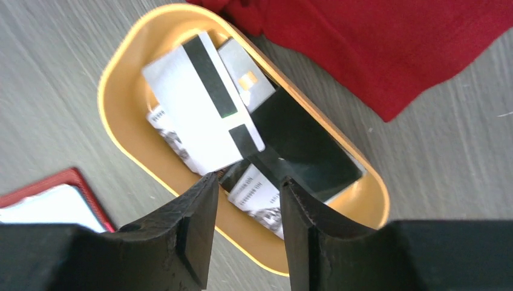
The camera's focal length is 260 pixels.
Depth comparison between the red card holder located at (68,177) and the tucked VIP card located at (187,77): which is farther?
red card holder
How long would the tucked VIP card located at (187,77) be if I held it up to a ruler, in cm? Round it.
8
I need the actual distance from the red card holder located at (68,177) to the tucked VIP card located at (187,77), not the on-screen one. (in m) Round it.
0.15
